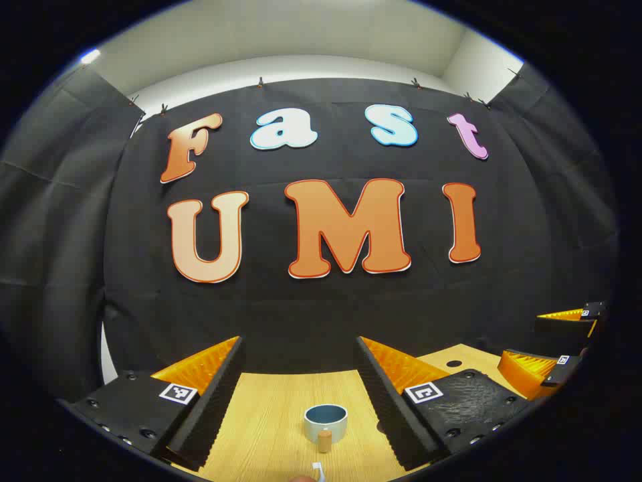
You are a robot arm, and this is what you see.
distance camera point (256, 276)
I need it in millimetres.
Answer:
573 mm
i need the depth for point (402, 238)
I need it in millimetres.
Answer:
606 mm
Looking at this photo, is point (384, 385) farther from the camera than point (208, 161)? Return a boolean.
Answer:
false
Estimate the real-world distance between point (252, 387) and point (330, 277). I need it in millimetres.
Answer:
422 mm
